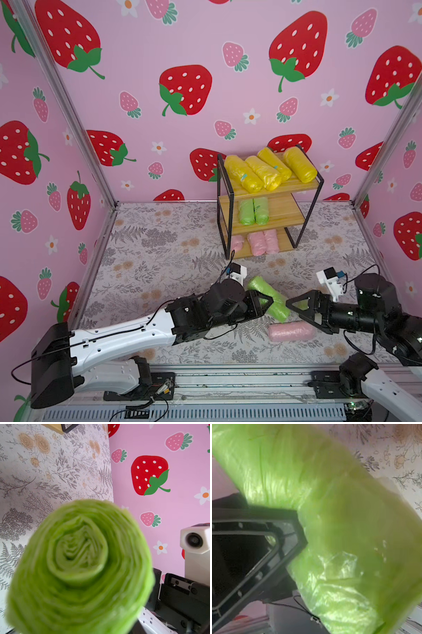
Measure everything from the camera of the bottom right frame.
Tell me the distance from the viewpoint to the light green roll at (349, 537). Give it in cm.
11.4 cm.
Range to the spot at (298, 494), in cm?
13.0 cm.
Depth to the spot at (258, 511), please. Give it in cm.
14.9 cm.
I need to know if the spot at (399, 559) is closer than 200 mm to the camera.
Yes.
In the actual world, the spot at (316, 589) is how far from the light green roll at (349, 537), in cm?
2.7 cm.
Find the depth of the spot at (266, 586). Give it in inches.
6.2 in.
